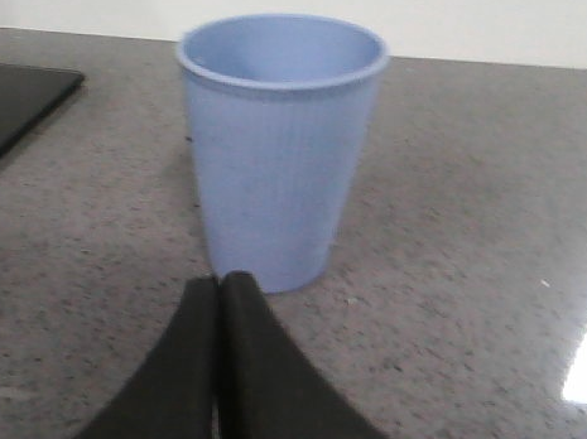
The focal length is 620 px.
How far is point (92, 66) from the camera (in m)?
0.503
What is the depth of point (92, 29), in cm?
57.5
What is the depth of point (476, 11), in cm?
49.3
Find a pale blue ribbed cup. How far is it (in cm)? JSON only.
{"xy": [279, 85], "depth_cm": 20.9}
